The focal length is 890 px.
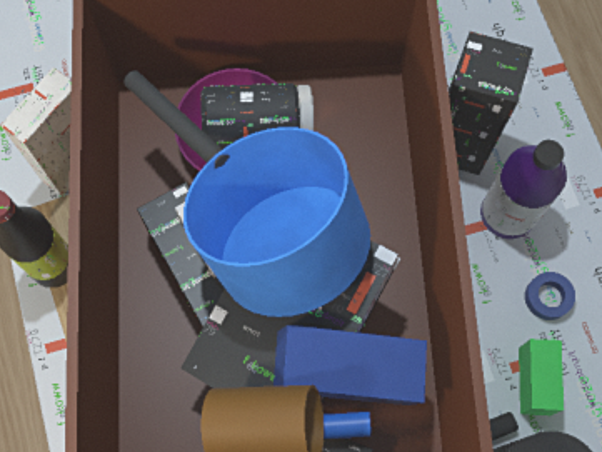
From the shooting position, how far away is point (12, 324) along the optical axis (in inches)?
67.54

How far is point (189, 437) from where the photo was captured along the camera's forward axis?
1048mm

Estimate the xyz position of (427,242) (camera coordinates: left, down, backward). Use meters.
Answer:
(-0.149, 0.020, -1.066)

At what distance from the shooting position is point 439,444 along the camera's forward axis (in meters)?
1.049

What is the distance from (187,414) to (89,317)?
0.205 meters

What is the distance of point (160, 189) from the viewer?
1.146 meters

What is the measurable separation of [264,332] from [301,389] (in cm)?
12.0

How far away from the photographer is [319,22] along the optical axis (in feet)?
3.573

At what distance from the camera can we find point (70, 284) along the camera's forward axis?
0.882 meters

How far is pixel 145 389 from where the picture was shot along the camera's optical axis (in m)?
1.065

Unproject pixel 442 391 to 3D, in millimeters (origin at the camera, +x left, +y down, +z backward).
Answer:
(-160, 187, -1021)

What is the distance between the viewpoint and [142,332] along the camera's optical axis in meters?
1.087

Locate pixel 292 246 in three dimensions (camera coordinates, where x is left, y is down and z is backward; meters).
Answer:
(0.009, 0.021, -0.936)

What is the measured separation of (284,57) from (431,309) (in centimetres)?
37.5

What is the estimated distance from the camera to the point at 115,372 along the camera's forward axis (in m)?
1.051
